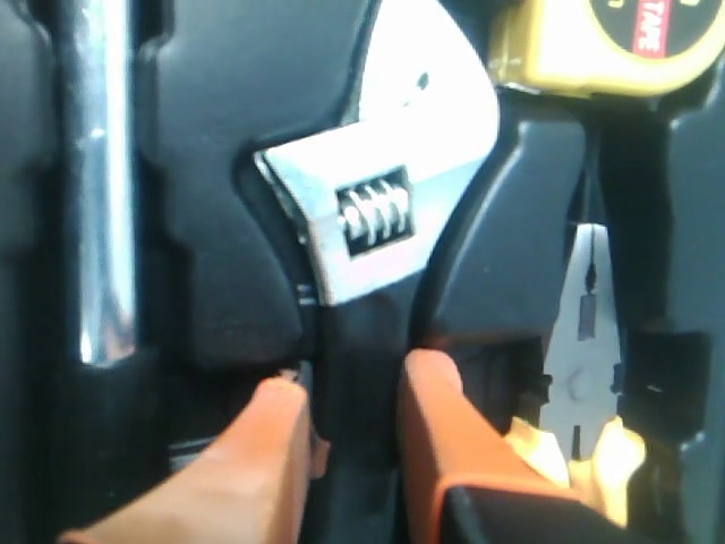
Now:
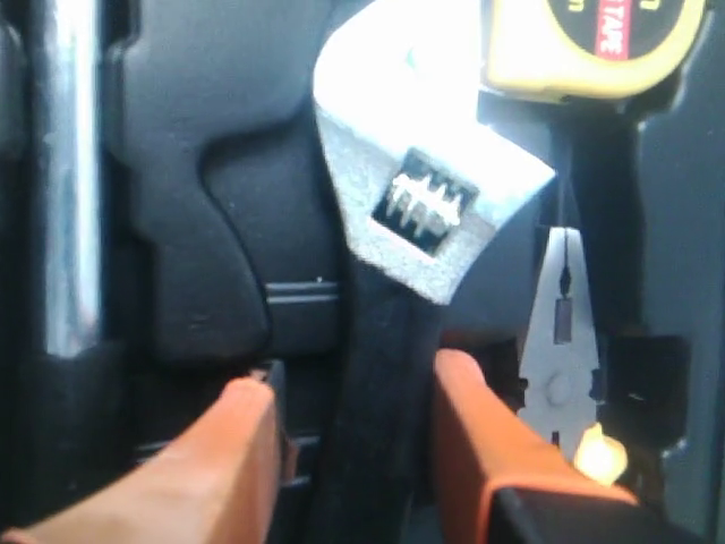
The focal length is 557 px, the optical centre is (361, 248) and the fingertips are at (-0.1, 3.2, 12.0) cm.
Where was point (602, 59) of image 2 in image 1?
[638, 56]
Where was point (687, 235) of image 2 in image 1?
[716, 232]
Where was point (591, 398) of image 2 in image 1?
[612, 392]
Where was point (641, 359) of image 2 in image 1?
[663, 354]
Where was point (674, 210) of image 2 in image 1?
[705, 208]
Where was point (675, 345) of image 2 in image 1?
[697, 341]
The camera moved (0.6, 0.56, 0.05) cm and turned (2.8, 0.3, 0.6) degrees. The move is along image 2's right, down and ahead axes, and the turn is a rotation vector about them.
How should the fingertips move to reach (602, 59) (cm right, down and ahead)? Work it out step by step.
In image 1: (638, 56)
Lens distortion: small
Corrected for the turn = (638, 56) rotated by (-2.8, -0.3, -0.6) degrees = (628, 84)
Parallax in x = 628 - 602 = 26 px
Pixels from centre = 628 - 361 = 267 px
Depth = (focal length · move right - pixels from centre · move ahead) / parallax = (557 · 0.6 - 267 · 0.05) / 26 = (334.2 - 13.35) / 26 = 320.85 / 26 = 12.3 cm
Right of the camera = (x - centre x) · depth / focal length = (602 - 361) · 12.3 / 557 = 5.3 cm
Down from the camera = (y - centre y) · depth / focal length = (59 - 248) · 12.3 / 557 = -4.2 cm
From the fingertips = (right, down, depth) - fingertips = (5.3, -4.2, 12.3) - (-0.1, 3.2, 12.0) = (5.4, -7.4, 0.3) cm
If I closed now, would that point be between the fingertips? no
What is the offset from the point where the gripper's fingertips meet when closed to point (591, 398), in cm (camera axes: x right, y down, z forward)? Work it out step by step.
In image 1: (612, 392)
Lens distortion: small
Corrected for the turn = (612, 392) rotated by (-2.8, -0.3, -0.6) degrees = (614, 418)
Parallax in x = 614 - 591 = 23 px
Pixels from centre = 614 - 361 = 253 px
Depth = (focal length · move right - pixels from centre · move ahead) / parallax = (557 · 0.6 - 253 · 0.05) / 23 = (334.2 - 12.65) / 23 = 321.55 / 23 = 14.0 cm
Right of the camera = (x - centre x) · depth / focal length = (591 - 361) · 14.0 / 557 = 5.8 cm
Down from the camera = (y - centre y) · depth / focal length = (398 - 248) · 14.0 / 557 = 3.8 cm
From the fingertips = (right, down, depth) - fingertips = (5.8, 3.8, 14.0) - (-0.1, 3.2, 12.0) = (5.9, 0.6, 2.0) cm
If I closed now, would that point be between the fingertips? no
